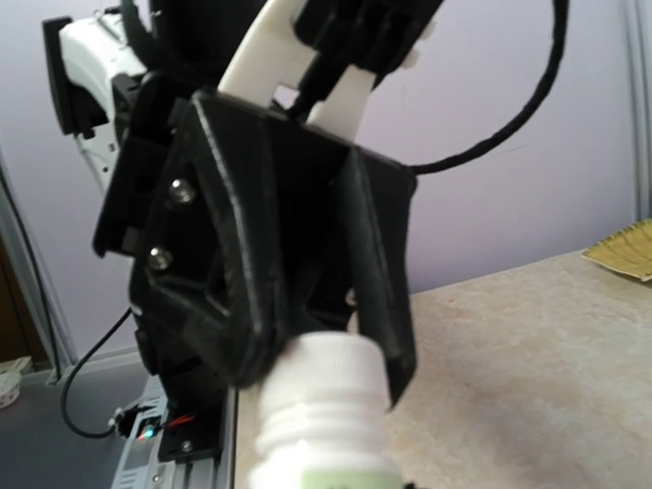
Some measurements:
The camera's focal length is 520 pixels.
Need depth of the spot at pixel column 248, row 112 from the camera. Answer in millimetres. 144mm or so.
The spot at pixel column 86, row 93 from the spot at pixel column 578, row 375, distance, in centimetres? Close to 57.1cm.
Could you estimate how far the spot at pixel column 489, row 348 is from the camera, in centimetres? Maybe 59.3cm.
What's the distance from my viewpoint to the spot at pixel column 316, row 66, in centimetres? Approximately 16.0cm.
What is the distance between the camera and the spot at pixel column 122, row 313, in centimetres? 78.3cm.
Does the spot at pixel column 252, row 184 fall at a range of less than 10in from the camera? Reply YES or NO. YES
